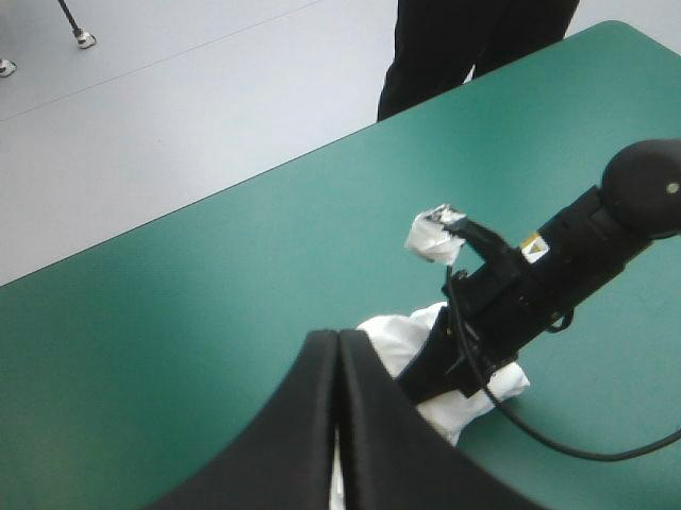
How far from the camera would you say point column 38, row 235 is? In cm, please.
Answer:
161.8 centimetres
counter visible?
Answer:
Yes
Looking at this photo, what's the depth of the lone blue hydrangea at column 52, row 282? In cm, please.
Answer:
I can't tell, because I don't see any lone blue hydrangea.
